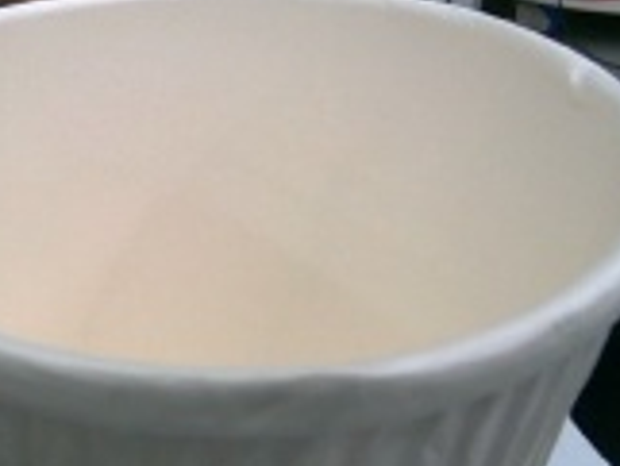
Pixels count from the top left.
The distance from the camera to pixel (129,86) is 0.098 meters.
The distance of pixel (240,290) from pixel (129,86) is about 0.031 meters.
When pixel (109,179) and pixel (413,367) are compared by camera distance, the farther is pixel (109,179).
